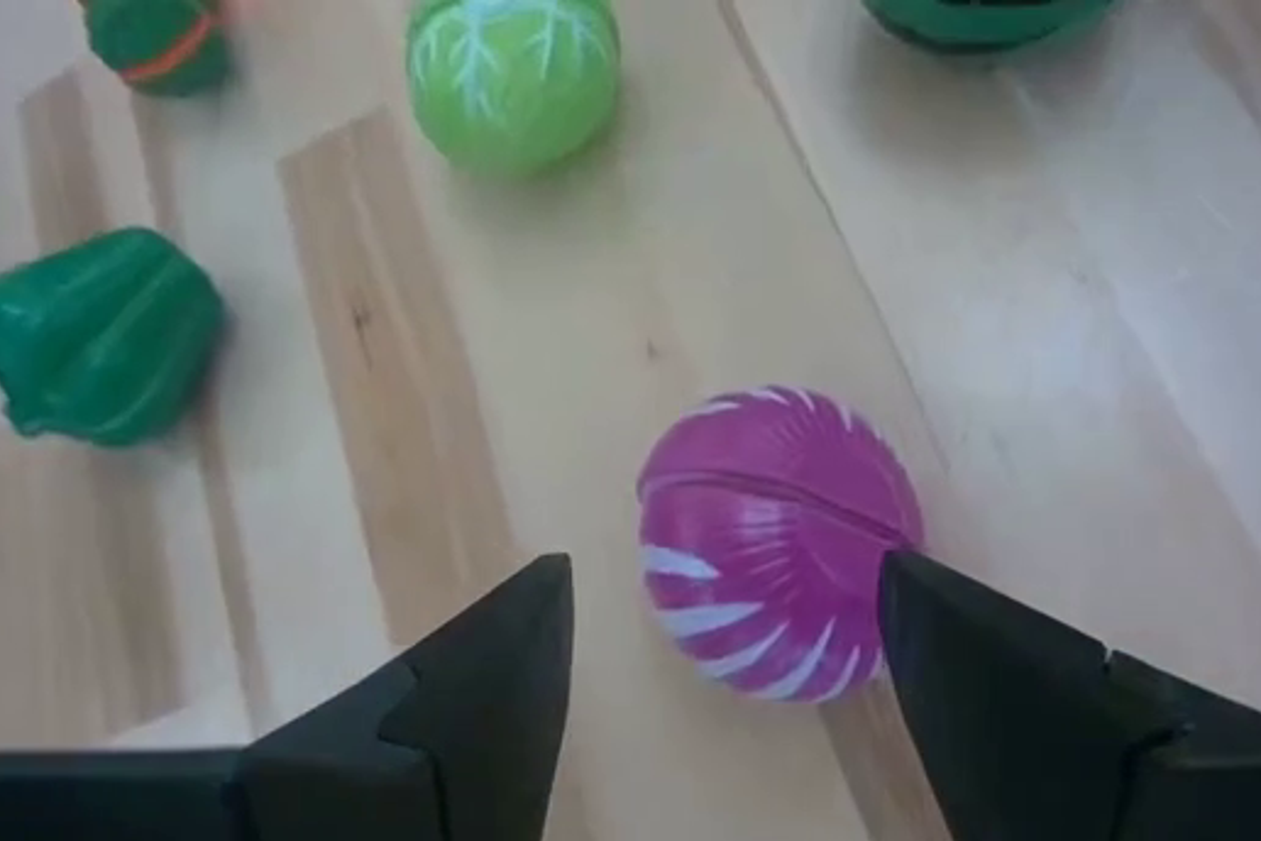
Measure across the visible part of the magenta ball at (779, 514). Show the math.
Real size ≈ 5.0 cm
Edge pixels: (723, 683), (820, 393)
Size in pixels = √((820 - 723)² + (683 - 393)²) = 306 px
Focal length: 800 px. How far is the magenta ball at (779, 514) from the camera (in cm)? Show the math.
Depth = focal length × real size / size in pixels = 800 × 5.0 / 306 = 13.1 cm
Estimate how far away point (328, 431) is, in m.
0.20
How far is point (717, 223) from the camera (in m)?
0.18
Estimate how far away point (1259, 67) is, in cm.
15.9
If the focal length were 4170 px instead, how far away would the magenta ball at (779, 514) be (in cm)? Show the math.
Depth = focal length × real size / size in pixels = 4170 × 5.0 / 306 = 68.1 cm
